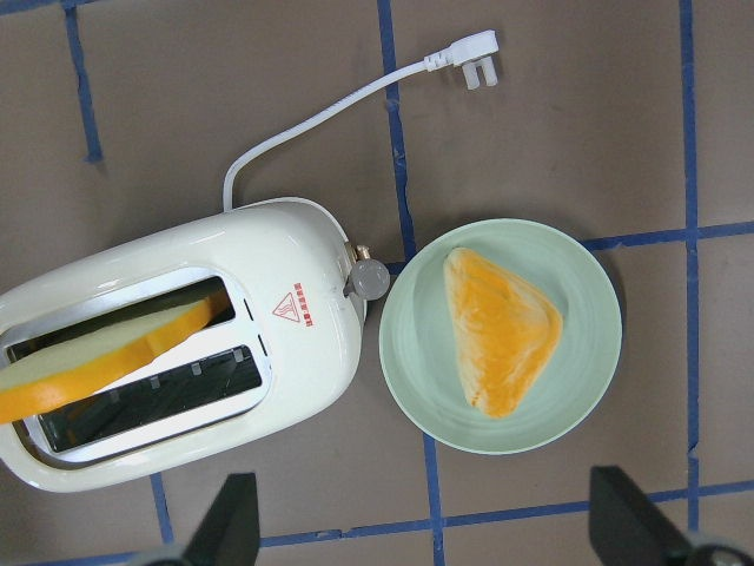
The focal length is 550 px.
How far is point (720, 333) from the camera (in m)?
0.460
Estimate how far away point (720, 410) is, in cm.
47.2
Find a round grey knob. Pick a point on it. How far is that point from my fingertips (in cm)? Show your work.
Where the fingertips would meet: at (420, 481), depth ≈ 16.0 cm
Round grey knob: at (368, 282), depth ≈ 31.5 cm
Forward = object depth - fingertip depth = 31.5 - 16.0 = 15.5 cm
Right of the fingertips ≈ -1.8 cm
Down from the fingertips ≈ -5.9 cm
Total distance = √(forward² + right² + down²) = √(15.5² + (-1.8)² + (-5.9)²) = 16.7 cm
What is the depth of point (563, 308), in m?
0.450
